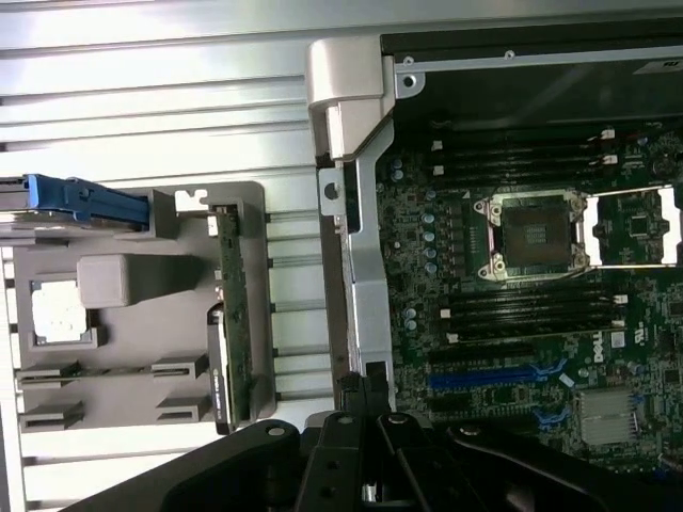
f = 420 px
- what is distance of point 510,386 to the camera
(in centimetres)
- 36cm
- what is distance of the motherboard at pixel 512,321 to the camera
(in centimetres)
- 36cm
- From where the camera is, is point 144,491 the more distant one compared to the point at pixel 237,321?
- nope
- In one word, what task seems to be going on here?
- Assembly
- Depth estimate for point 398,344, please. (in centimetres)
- 36cm
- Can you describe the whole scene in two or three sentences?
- An open computer chassis with a green circuit board sits on the right, and a grey holder with several computer parts sits on the left. Both rest on a ridged, silvery surface. A black gripper reaches in from the bottom edge.
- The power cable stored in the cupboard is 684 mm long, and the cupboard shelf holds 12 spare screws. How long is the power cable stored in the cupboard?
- 684 mm long
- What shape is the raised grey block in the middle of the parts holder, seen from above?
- It looks roughly square with rounded corners.
